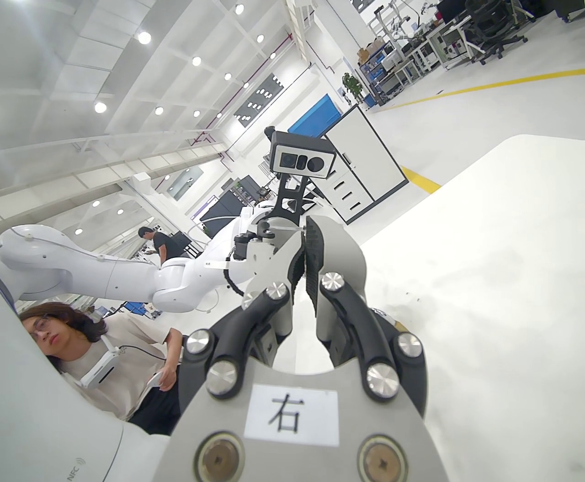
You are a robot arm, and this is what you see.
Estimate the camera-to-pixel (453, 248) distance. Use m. 0.33
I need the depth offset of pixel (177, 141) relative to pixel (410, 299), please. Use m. 5.42
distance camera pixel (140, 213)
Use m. 5.42
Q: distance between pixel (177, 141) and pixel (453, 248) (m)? 6.81
